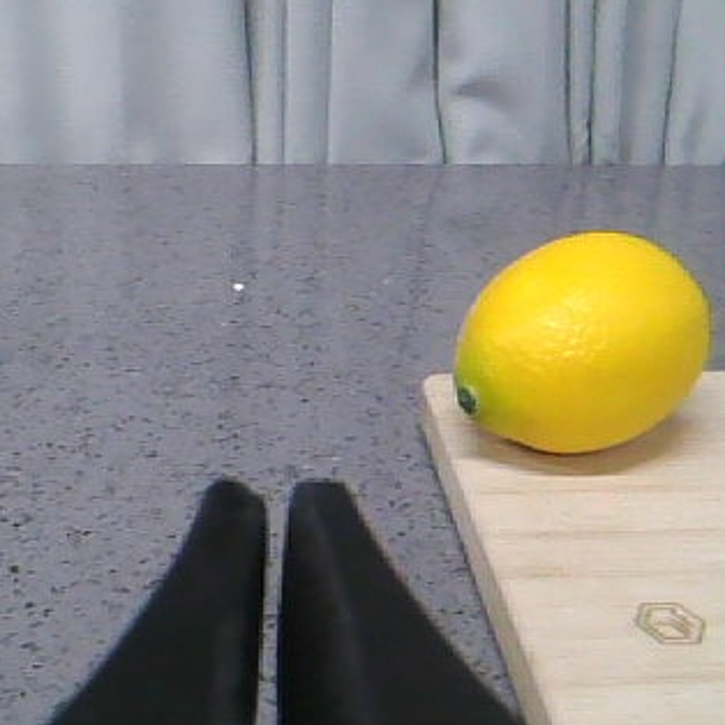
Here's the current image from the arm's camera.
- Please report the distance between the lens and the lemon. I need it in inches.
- Roughly 13.4 in from the viewpoint.
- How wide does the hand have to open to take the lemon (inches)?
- About 3.1 in across.
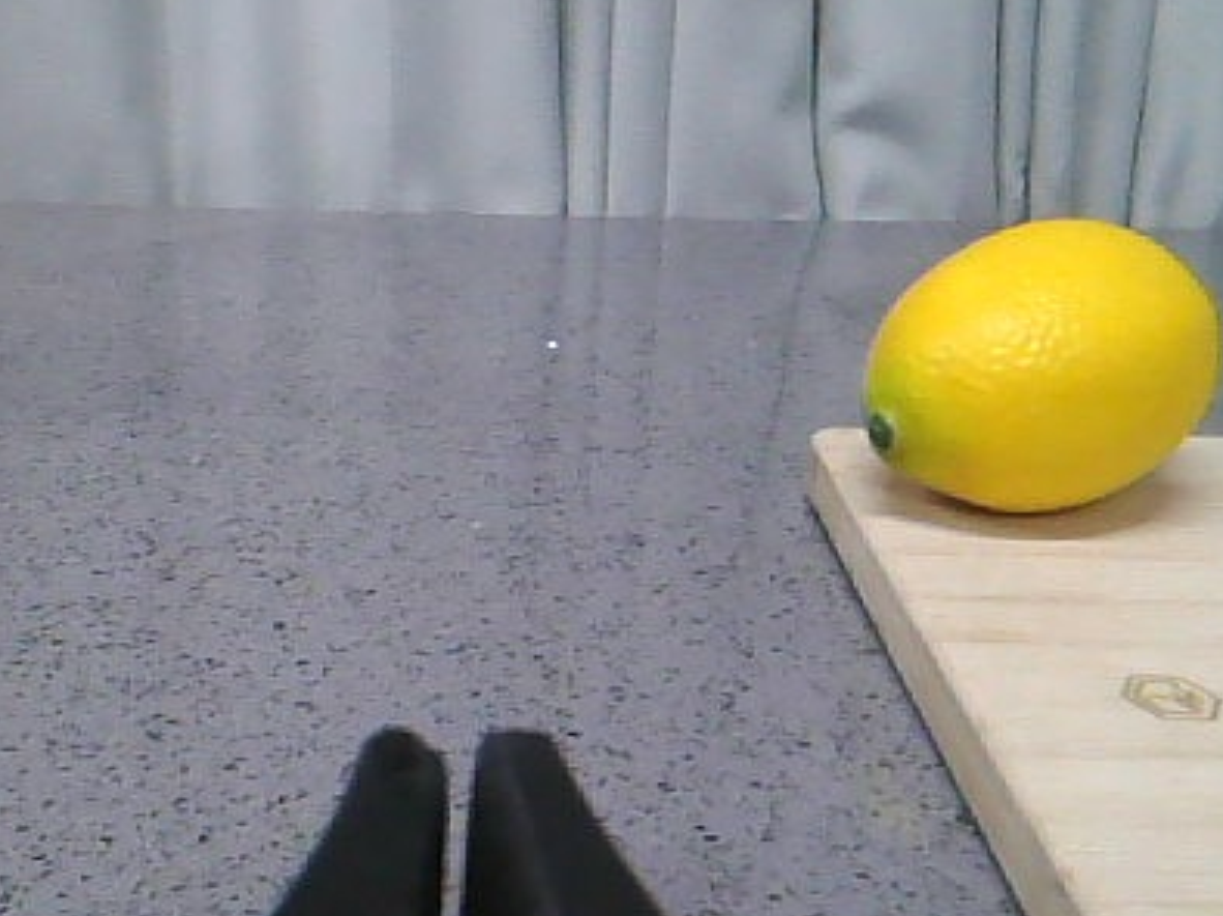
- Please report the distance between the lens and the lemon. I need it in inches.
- Roughly 13.3 in from the viewpoint.
